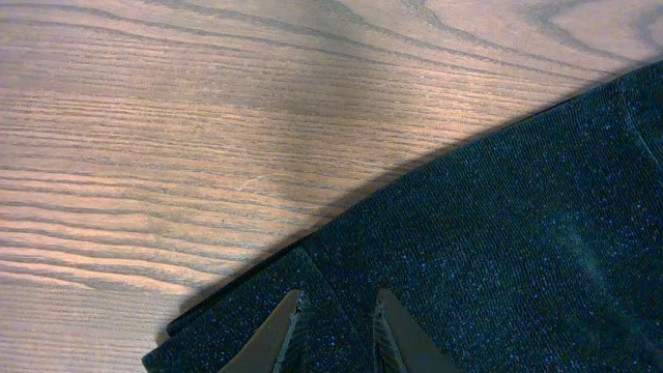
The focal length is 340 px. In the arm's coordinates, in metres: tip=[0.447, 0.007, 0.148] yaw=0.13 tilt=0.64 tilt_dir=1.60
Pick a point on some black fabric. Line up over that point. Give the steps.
Black fabric: pixel (508, 238)
Spot straight below the gripper: (315, 270)
Error right in the picture ~ 0.147 m
Error up in the picture ~ 0.024 m
Picture right, in the arm's axes = (cos(yaw), sin(yaw)) = (cos(0.13), sin(0.13)) = (0.992, 0.130)
Picture up, in the arm's axes = (-sin(yaw), cos(yaw)) = (-0.130, 0.992)
Move = error right * picture right + error up * picture up = 0.147 * (0.992, 0.130) + 0.024 * (-0.130, 0.992) = (0.143, 0.043) m
Goal = tip + move = (0.447, 0.007) + (0.143, 0.043) = (0.590, 0.050) m
Distance to move = sqrt(0.143**2 + 0.043**2) = 0.149 m
Lined up before moving (within 0.02 m)? 0.149 >= 0.02, so no
